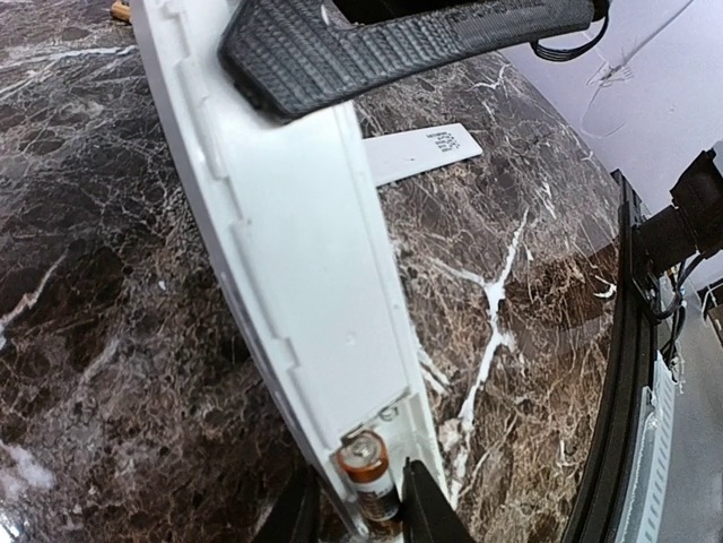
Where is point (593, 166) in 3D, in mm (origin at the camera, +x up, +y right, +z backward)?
(138, 314, -425)

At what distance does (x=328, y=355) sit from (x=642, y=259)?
1.359 feet

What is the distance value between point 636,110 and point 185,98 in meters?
0.648

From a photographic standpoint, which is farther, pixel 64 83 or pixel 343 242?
pixel 64 83

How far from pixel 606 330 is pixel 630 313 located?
72 mm

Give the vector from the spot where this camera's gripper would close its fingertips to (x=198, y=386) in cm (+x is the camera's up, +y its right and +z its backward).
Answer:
(1.9, -5.0, -1.8)

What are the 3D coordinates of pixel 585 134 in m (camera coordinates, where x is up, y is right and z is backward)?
(0.221, 0.372, -0.514)

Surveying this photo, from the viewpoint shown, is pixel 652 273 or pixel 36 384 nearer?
pixel 36 384

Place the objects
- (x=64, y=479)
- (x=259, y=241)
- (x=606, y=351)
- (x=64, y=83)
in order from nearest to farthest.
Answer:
(x=259, y=241), (x=64, y=479), (x=64, y=83), (x=606, y=351)

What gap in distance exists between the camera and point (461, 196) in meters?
0.225

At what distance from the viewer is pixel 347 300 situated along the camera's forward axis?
6.7 centimetres

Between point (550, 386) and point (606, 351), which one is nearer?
point (550, 386)

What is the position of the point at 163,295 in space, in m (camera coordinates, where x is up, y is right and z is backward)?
(-0.008, -0.062, -0.118)

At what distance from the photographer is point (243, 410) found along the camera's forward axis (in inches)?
4.50

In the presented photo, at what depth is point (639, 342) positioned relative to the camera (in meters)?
0.276

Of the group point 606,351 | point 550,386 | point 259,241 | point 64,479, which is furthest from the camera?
point 606,351

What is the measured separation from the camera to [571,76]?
0.473m

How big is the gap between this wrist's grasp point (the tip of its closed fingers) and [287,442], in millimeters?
33

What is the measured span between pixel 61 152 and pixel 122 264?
0.190 feet

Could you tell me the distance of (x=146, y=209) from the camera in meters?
0.127

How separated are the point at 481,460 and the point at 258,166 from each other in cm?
15.1

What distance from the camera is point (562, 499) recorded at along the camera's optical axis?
0.157 meters

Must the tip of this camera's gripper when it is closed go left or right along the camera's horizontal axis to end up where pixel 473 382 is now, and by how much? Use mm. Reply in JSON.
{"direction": "right", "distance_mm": 52}

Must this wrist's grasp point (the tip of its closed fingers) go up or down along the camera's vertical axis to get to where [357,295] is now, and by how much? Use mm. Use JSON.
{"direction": "up", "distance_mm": 50}

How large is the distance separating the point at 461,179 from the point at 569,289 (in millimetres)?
111

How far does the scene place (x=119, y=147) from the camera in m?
0.132

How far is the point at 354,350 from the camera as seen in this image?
0.070 m
